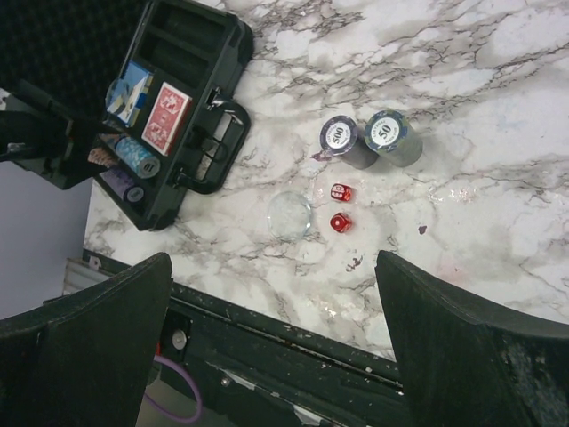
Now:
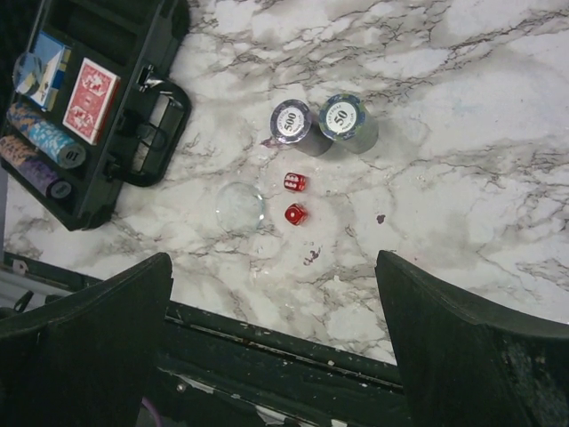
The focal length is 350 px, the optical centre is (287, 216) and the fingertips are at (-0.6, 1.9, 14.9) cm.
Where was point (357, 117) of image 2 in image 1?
[400, 130]
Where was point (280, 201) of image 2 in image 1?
[326, 210]
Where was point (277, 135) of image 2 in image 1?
[326, 148]
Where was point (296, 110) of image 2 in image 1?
[344, 125]
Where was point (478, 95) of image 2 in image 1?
[523, 112]
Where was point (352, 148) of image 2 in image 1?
[396, 161]
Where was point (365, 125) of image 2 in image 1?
[408, 139]
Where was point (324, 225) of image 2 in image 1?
[367, 234]
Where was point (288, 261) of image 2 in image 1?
[331, 266]
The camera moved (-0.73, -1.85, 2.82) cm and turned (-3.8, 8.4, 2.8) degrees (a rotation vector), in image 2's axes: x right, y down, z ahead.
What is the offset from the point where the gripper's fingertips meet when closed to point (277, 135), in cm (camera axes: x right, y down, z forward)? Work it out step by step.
Match in image 1: (326, 148)
Lens distortion: small
Without the rotation = (326, 148) rotated by (3.8, -8.4, -2.8) degrees = (271, 123)
Disparity in y = 123 - 135 = -12 px
Pixels from centre = 123 - 216 = -93 px
Depth = (focal length * move down - pixels from centre * move ahead) / disparity = (350 * (-1.85) - (-93) * 2.82) / (-12) = (-647.5 - (-262.26)) / (-12) = -385.24 / (-12) = 32.1 cm
Right of the camera = (x - centre x) * depth / focal length = (277 - 287) * 32.1 / 350 = -0.9 cm
Down from the camera = (y - centre y) * depth / focal length = (135 - 216) * 32.1 / 350 = -7.4 cm
From the fingertips = (right, down, depth) - fingertips = (-0.9, -7.4, 32.1) - (-0.6, 1.9, 14.9) = (-0.3, -9.3, 17.2) cm
Between the fingers? no
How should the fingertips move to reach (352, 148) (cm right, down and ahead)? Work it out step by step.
Match in image 1: (396, 161)
Lens distortion: small
Without the rotation = (396, 161) rotated by (3.8, -8.4, -2.8) degrees = (340, 135)
Disparity in y = 135 - 148 = -13 px
Pixels from centre = 135 - 216 = -81 px
Depth = (focal length * move down - pixels from centre * move ahead) / disparity = (350 * (-1.85) - (-81) * 2.82) / (-13) = (-647.5 - (-228.42)) / (-13) = -419.08 / (-13) = 32.2 cm
Right of the camera = (x - centre x) * depth / focal length = (352 - 287) * 32.2 / 350 = 6.0 cm
Down from the camera = (y - centre y) * depth / focal length = (148 - 216) * 32.2 / 350 = -6.3 cm
From the fingertips = (right, down, depth) - fingertips = (6.0, -6.3, 32.2) - (-0.6, 1.9, 14.9) = (6.6, -8.2, 17.3) cm
Between the fingers? no
